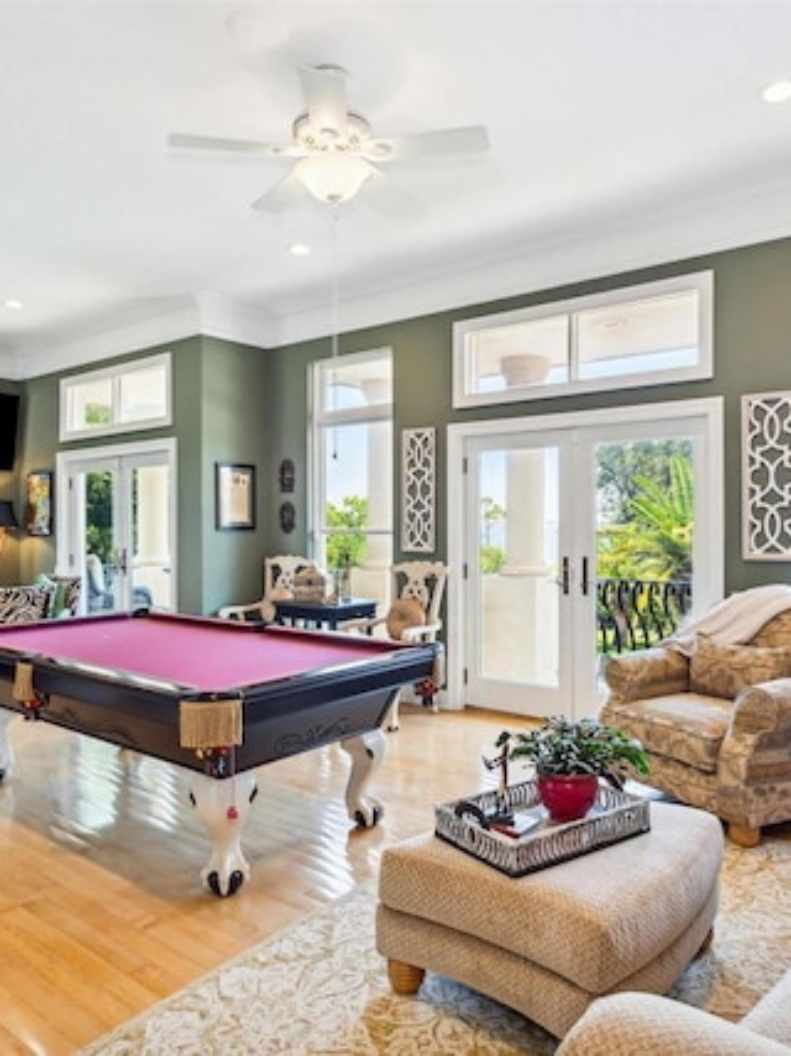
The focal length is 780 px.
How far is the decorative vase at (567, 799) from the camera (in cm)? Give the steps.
Edge pixels: (537, 786), (599, 786)
Physical size: about 16.6 cm
Size in the image = 599 - 537 = 62 px
Distance from the camera = focal length * physical size / size in the image = 780 * 16.6 / 62 = 208.8 cm
